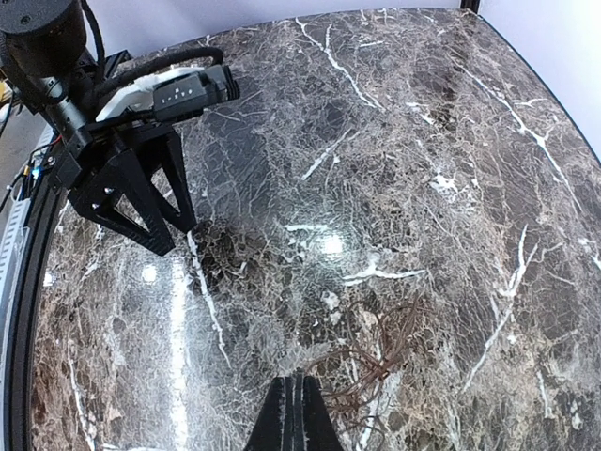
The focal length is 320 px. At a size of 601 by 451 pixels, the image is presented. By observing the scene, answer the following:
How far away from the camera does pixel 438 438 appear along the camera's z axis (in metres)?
0.190

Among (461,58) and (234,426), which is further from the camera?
(461,58)

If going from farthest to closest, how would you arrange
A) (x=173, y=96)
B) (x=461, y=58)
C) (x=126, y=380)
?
1. (x=461, y=58)
2. (x=126, y=380)
3. (x=173, y=96)

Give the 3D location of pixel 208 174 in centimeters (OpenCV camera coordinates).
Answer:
(-9.0, -5.6, 33.6)

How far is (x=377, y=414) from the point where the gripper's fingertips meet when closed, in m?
0.158

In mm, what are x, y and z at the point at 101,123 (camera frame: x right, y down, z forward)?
(-124, -67, 179)

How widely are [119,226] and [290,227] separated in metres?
0.148

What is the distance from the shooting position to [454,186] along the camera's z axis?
0.288 meters

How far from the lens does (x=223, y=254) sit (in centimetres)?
28.9

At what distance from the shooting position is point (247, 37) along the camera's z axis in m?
0.475

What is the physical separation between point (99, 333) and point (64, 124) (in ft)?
0.646

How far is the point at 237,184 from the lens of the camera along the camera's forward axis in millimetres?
324

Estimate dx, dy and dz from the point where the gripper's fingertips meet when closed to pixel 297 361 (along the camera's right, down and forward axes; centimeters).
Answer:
(0.4, 5.3, 14.2)

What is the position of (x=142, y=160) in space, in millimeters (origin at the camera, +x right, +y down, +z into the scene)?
(-122, -54, 241)

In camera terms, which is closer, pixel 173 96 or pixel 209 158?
pixel 173 96

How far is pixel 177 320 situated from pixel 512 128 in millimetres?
422

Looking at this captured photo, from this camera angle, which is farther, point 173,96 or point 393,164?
point 393,164

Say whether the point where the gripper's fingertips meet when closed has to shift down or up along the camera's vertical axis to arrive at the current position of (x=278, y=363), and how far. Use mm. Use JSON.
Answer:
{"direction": "down", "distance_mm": 55}

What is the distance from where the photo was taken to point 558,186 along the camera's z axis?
0.886 ft

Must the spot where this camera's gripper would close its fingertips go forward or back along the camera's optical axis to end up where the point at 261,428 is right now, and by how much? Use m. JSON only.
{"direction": "back", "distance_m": 0.029}

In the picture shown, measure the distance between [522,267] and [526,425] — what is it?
0.140 m

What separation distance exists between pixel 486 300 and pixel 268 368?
7.49 inches

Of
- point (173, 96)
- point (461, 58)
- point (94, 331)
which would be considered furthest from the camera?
point (461, 58)

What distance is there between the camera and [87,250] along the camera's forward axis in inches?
12.34

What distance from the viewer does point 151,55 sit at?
502 millimetres

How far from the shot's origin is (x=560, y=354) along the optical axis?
19.7 centimetres

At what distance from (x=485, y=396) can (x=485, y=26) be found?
579 mm
